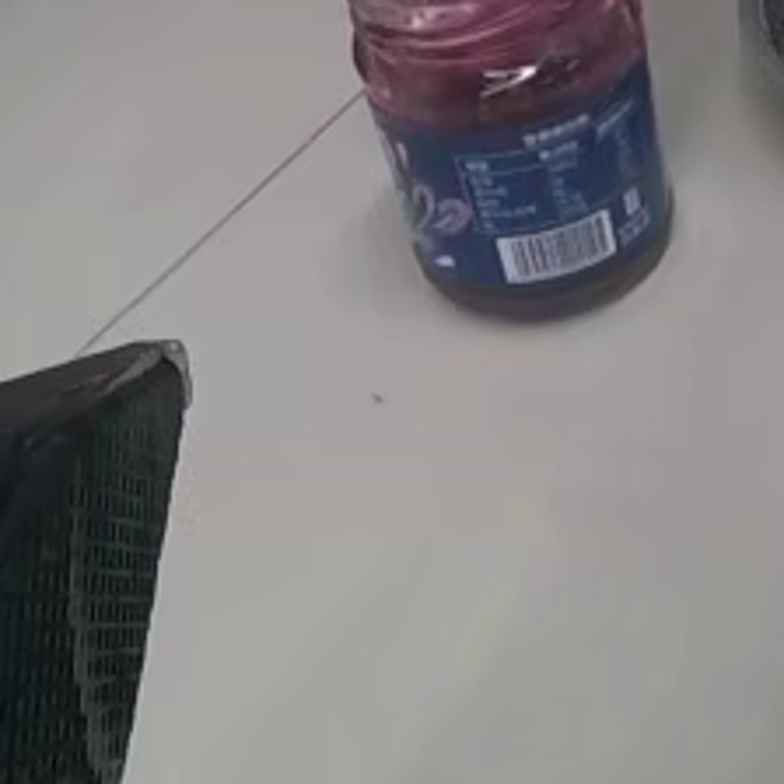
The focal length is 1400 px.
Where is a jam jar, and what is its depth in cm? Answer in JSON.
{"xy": [509, 96], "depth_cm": 26.1}
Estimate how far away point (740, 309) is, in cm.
29.2
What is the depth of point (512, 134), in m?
0.266
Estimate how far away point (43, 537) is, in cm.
7.4
